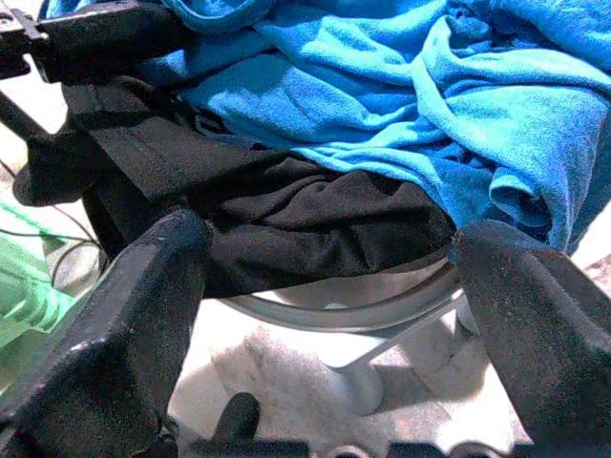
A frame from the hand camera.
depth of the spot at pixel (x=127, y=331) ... 6 cm
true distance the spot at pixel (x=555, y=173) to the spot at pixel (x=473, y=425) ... 62 cm
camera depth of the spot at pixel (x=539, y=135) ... 13 cm
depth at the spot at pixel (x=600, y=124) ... 14 cm
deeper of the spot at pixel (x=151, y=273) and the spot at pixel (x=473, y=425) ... The spot at pixel (x=473, y=425)
